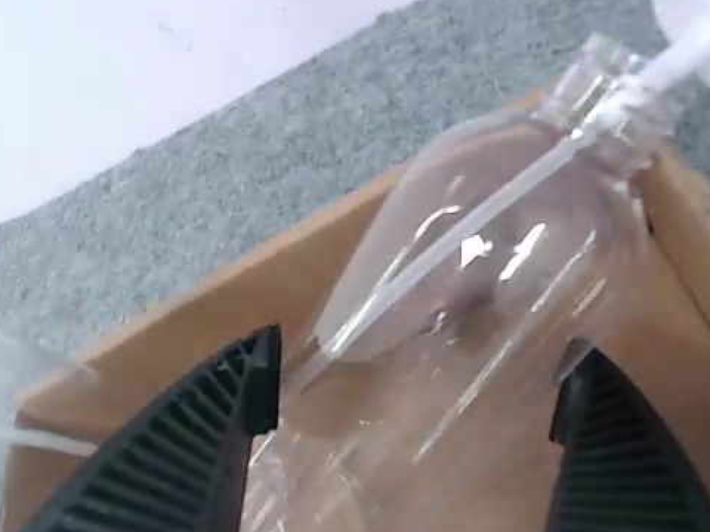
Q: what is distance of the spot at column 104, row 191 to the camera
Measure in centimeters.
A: 33.6 centimeters
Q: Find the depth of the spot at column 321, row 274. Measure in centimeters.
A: 17.2 centimeters
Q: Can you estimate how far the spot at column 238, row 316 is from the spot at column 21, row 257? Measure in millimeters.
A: 223 millimeters
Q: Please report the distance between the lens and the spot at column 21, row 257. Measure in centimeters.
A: 34.7 centimeters
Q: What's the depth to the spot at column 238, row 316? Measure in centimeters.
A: 17.7 centimeters
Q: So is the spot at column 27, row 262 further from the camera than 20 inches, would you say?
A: nope
